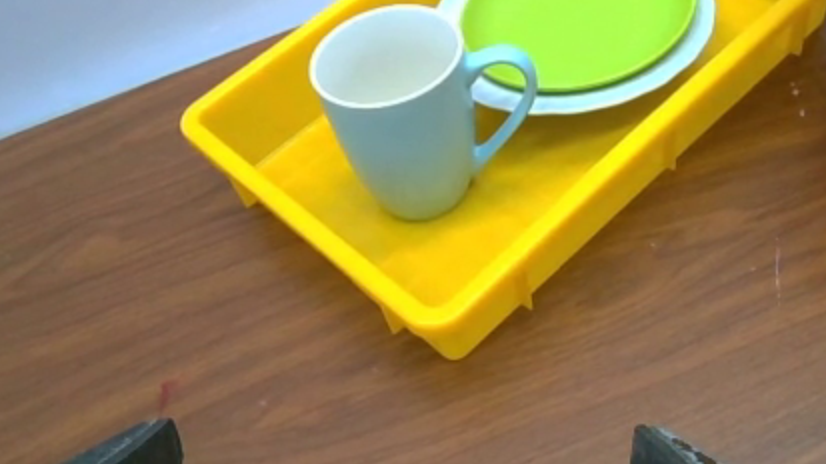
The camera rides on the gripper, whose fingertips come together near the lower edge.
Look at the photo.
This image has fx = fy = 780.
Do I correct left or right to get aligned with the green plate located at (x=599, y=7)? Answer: right
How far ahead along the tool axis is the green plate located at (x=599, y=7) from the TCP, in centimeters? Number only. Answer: 39.8
